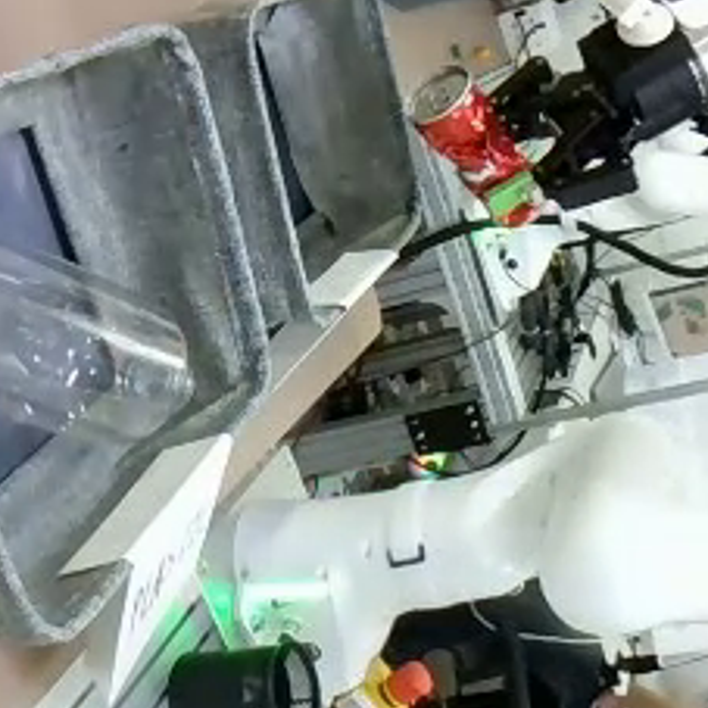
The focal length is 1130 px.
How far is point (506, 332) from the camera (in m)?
2.06
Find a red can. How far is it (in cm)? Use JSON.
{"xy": [478, 138], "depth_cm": 75.3}
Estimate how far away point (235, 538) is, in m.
1.01
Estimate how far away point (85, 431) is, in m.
0.62
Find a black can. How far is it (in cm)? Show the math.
Location: (244, 697)
Edge pixels: (168, 701), (320, 686)
Span in pixels = sqrt((320 - 168)^2 + (701 - 686)^2) = 153 px
Actual span ≈ 13.1 cm
Depth = focal length * actual span / span in pixels = 1130 * 13.1 / 153 = 96.8 cm
